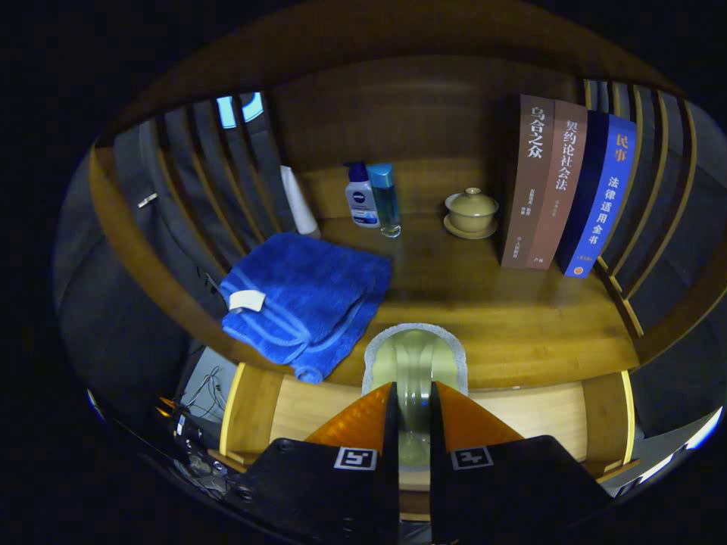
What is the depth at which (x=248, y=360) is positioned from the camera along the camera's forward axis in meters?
0.271

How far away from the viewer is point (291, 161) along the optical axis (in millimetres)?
419

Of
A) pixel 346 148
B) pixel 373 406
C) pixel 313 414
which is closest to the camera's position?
pixel 373 406

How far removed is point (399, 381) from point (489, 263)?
0.263m

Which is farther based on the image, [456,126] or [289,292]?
[456,126]

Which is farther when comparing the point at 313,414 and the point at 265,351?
the point at 313,414

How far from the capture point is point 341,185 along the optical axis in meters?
0.444

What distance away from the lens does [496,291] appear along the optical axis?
27.7 cm

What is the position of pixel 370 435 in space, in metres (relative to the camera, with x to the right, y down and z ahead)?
(-0.001, 0.072, 0.076)

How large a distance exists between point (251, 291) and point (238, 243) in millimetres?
107

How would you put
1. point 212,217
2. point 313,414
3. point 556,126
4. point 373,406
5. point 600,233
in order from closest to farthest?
point 373,406
point 556,126
point 600,233
point 212,217
point 313,414

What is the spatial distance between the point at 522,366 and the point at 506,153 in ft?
1.202

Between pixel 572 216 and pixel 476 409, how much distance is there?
289 mm

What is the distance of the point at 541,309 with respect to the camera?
0.238 m

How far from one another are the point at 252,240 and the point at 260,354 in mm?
198

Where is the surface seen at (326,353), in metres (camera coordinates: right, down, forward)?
(-0.040, 0.092, 0.239)

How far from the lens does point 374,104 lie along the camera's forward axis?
1.011ft

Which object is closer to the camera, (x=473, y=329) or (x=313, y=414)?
(x=473, y=329)

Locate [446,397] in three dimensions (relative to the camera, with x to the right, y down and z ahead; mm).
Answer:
(39, 72, 105)

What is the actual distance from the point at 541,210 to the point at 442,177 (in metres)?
0.203

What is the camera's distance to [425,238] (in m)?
0.396

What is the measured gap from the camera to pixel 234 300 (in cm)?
26.6

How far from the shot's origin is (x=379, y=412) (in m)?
0.097
